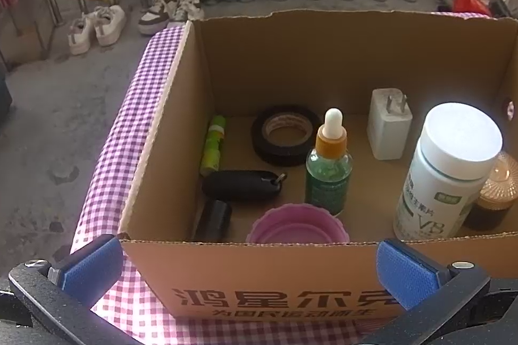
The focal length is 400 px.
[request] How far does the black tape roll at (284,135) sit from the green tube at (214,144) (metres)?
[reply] Approximately 0.064 metres.
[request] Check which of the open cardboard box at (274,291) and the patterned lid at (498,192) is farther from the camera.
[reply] The patterned lid.
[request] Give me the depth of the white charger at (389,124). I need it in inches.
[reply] Approximately 12.2 inches.
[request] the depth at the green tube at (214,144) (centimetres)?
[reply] Approximately 35.2 centimetres.
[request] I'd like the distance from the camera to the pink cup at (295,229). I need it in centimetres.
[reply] Approximately 28.5 centimetres.
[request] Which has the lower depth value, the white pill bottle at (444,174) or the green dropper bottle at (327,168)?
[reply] The white pill bottle.
